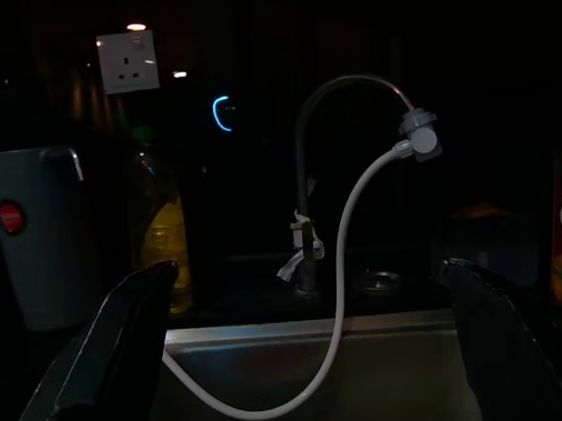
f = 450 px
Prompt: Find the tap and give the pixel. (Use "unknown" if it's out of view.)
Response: (302,161)

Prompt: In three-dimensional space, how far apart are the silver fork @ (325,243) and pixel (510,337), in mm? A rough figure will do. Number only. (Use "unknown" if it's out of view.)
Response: unknown

